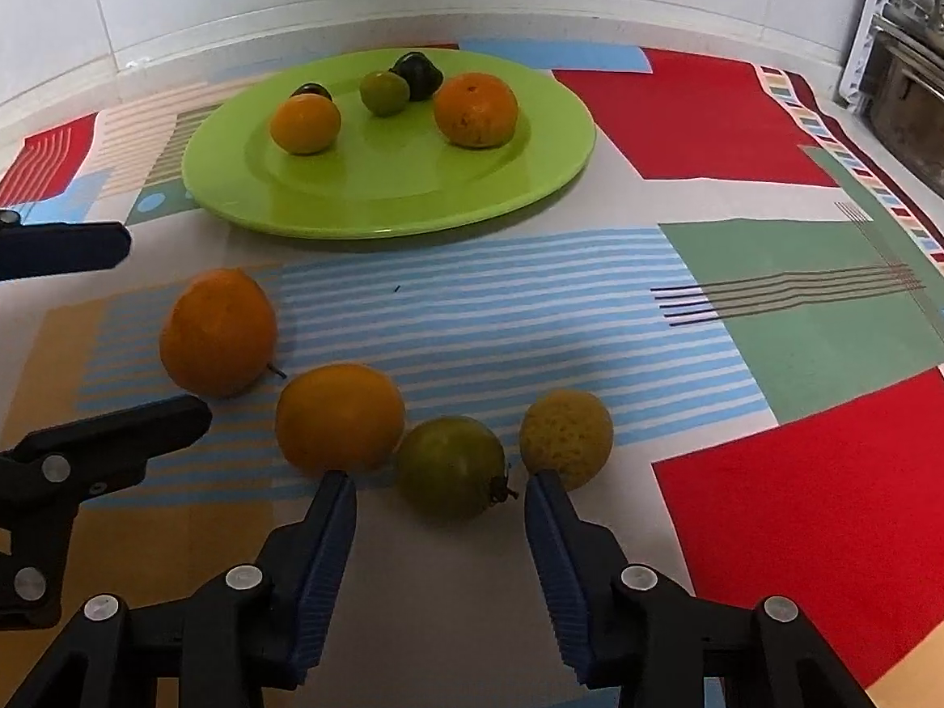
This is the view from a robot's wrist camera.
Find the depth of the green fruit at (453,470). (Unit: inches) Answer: 4.5 in.
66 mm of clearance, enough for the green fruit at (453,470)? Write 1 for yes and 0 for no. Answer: 1
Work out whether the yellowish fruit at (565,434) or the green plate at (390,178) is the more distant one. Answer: The green plate.
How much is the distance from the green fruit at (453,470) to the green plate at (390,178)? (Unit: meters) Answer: 0.158 m.
